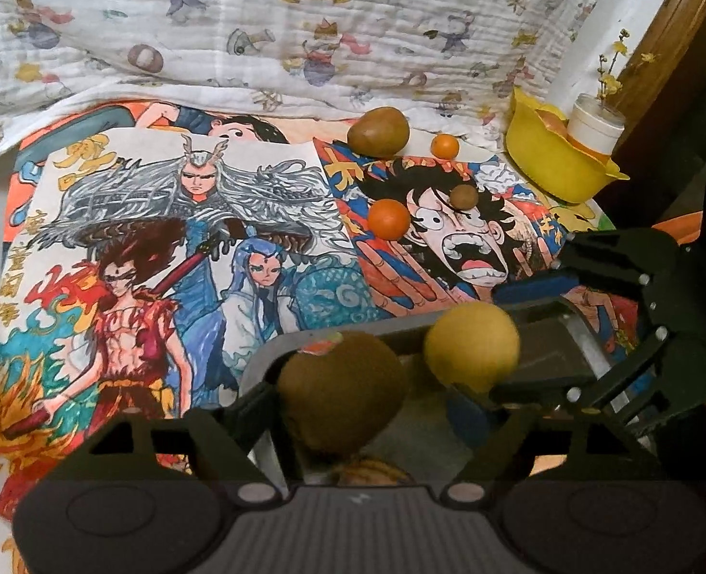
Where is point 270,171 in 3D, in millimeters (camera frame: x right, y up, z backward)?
(-72, 101, -294)

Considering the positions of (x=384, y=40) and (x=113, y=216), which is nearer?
(x=113, y=216)

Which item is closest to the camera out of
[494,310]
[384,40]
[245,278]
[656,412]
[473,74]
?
[656,412]

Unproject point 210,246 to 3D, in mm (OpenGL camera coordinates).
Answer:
(-95, 27, -224)

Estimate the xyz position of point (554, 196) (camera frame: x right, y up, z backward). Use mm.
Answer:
(313, 145, -482)

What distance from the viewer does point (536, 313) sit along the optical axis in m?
0.28

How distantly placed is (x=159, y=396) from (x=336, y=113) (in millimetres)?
348

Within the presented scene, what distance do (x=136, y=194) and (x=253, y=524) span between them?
10.03 inches

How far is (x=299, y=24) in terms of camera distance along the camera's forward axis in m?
0.28

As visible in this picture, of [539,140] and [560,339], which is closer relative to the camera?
[560,339]

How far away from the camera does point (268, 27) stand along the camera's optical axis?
26.9cm

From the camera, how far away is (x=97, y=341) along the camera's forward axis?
152mm

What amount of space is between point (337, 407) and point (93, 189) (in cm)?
23.6

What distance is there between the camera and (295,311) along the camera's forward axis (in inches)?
8.44

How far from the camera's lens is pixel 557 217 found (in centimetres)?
43.6

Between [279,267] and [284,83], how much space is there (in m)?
0.22

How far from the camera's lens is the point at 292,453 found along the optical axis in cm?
15.8

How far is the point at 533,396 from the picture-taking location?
6.68 inches

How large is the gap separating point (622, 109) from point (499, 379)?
57.3cm

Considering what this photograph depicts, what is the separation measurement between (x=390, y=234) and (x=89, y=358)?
0.22 m

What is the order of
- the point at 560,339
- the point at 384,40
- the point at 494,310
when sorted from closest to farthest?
the point at 494,310
the point at 560,339
the point at 384,40

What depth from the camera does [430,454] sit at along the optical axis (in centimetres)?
18.4
